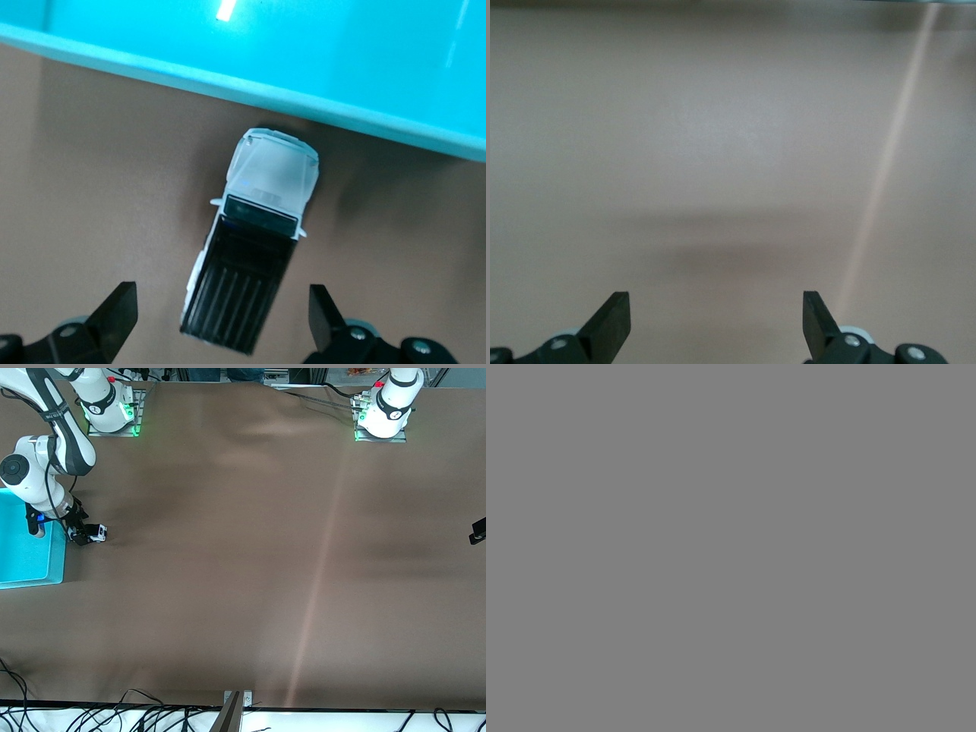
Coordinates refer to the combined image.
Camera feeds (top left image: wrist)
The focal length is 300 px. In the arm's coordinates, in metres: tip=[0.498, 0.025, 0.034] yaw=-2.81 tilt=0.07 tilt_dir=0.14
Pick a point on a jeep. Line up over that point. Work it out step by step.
Jeep: pixel (254, 235)
Spot straight below the gripper: (225, 289)
Error right in the image ≈ 0.016 m
Error up in the image ≈ 0.035 m
Image right, in the arm's axes = (cos(yaw), sin(yaw)) = (cos(-2.81), sin(-2.81)) = (-0.946, -0.326)
Image up, in the arm's axes = (-sin(yaw), cos(yaw)) = (0.326, -0.946)
Move = error right × image right + error up × image up = 0.016 × (-0.946, -0.326) + 0.035 × (0.326, -0.946) = (-0.004, -0.038) m
Target = tip + move = (0.498, 0.025) + (-0.004, -0.038) = (0.494, -0.013) m
Distance to move = √((-0.004)² + (-0.038)²) = 0.038 m
Already lined up (within 0.02 m)? 0.038 ≥ 0.02, so no
